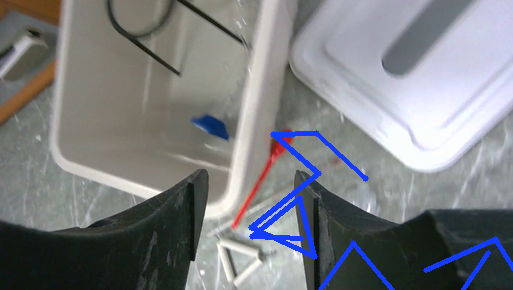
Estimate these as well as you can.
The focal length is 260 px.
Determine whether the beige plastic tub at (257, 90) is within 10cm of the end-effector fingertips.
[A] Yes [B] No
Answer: [A] Yes
